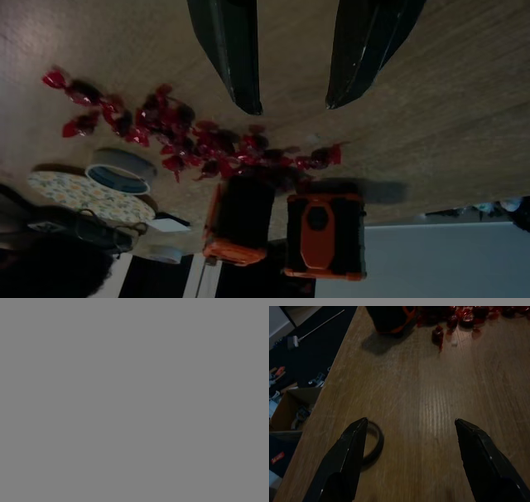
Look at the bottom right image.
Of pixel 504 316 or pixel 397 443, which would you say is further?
pixel 504 316

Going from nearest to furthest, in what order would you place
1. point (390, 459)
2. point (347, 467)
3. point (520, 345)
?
1. point (347, 467)
2. point (390, 459)
3. point (520, 345)

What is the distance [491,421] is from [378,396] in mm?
132

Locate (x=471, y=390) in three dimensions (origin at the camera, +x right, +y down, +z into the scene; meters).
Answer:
(0.081, -0.016, 0.196)

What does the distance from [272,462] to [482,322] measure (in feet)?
3.895

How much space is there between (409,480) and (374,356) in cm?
18.6

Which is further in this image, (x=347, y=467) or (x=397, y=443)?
(x=397, y=443)

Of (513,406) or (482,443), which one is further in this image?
(513,406)

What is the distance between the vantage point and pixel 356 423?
3.85 inches

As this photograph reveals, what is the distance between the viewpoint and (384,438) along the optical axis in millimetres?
181

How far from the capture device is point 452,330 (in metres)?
0.266

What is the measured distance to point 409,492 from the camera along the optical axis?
0.487 ft

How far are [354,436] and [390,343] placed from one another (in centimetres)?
22.3

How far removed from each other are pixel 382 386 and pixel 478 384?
0.393ft

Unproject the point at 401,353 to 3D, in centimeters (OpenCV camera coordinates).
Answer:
(0.0, -7.7, 25.4)

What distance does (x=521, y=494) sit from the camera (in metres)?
0.063

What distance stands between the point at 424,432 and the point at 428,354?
0.122 m

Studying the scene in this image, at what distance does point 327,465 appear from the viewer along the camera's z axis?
0.225 ft

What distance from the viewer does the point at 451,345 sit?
0.247 metres

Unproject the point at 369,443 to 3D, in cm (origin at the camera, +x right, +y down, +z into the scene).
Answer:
(-3.5, 4.3, 18.3)

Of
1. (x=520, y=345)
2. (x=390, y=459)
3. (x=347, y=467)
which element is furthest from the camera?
(x=520, y=345)

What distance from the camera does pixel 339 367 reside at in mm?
260

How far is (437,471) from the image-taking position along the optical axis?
15.3 cm
